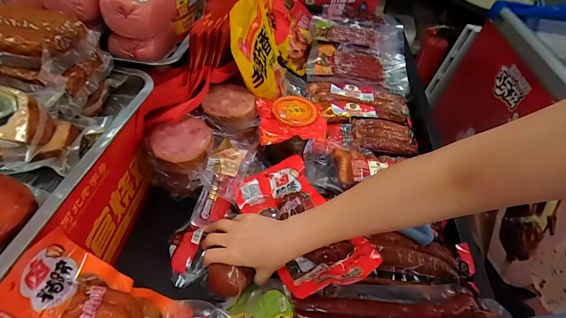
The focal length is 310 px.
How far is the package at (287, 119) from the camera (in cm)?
56.3
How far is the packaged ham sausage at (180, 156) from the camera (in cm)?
51.9
